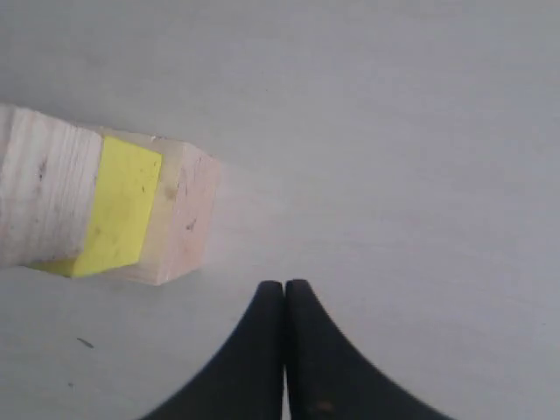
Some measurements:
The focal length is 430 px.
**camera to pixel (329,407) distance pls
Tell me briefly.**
About 6 cm.

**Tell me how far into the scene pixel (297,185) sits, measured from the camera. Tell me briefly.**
31 cm from the camera.

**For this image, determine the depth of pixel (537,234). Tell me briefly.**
I'd say 29 cm.

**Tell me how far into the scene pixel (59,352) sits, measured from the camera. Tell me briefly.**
32 cm.

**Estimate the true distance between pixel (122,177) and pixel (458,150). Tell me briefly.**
About 22 cm apart.

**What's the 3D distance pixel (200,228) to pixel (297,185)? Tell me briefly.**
About 7 cm, straight-line.

